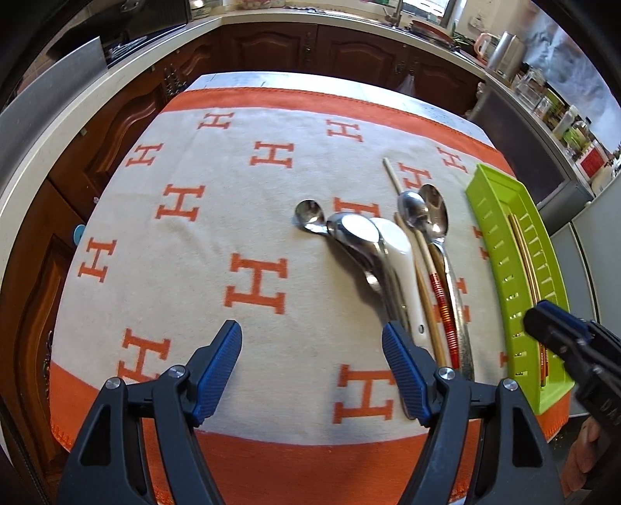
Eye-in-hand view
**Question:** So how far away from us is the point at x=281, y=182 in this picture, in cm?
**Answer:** ~22.6 cm.

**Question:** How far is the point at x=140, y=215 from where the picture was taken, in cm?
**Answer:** ~19.4 cm.

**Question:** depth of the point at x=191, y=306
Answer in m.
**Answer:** ~0.166 m.

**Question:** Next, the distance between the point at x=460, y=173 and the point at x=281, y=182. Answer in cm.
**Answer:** ~26.1 cm.

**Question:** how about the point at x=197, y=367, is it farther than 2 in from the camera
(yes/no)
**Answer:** Yes.

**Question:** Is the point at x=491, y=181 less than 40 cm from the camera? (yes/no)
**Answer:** Yes.

